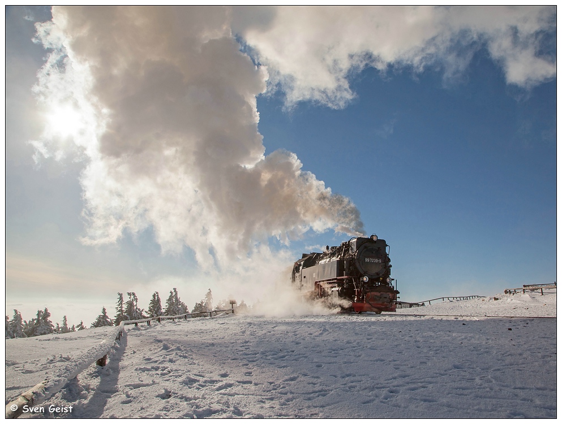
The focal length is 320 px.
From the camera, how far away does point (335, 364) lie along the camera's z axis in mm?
6727

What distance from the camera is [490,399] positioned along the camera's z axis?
4.83 m

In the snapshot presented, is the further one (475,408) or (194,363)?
(194,363)

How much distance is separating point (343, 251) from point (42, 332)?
1315 inches

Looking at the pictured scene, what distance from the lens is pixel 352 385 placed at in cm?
556

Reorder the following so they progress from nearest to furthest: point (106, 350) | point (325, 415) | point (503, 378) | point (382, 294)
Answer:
point (325, 415) < point (503, 378) < point (106, 350) < point (382, 294)

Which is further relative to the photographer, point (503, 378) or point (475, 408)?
point (503, 378)

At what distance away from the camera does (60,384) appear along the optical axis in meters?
4.45

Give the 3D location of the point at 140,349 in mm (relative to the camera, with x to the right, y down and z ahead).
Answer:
(-4010, 3921, 9117)

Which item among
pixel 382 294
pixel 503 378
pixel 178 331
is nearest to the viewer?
pixel 503 378

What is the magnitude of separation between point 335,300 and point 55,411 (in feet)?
46.7

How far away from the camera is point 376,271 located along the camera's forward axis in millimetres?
17094

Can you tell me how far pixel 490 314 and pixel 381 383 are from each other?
42.0 feet

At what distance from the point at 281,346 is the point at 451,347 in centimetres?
412

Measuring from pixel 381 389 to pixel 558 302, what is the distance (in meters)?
5.70

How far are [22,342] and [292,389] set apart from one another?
1071 cm

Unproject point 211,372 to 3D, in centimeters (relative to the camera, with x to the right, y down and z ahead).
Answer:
(-141, 325, 645)

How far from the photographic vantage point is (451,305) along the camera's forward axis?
26.1 metres

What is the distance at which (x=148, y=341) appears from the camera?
33.5ft

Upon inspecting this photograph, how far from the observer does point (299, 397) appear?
5129 mm

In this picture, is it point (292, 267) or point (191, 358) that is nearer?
point (191, 358)

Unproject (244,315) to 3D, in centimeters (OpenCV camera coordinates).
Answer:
(-243, 687, 2111)
